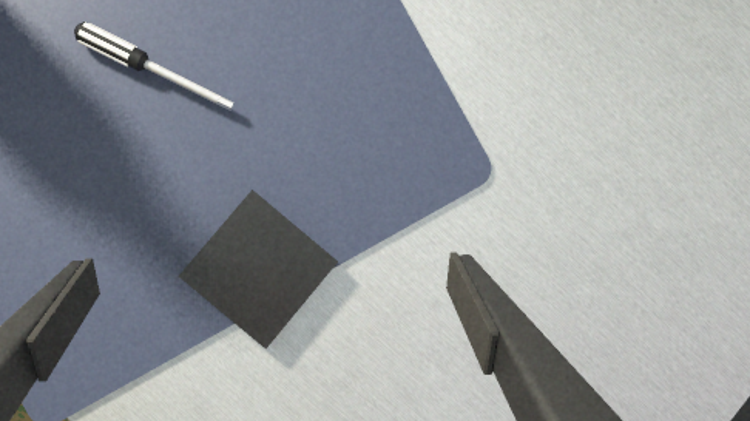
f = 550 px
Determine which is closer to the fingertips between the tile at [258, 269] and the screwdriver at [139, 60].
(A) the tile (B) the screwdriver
(A)
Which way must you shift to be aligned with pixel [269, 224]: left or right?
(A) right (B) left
(B)
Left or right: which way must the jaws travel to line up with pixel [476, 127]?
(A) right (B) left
(A)
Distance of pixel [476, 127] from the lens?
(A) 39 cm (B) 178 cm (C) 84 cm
(A)
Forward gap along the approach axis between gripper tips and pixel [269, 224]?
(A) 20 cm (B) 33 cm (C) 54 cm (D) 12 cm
(A)
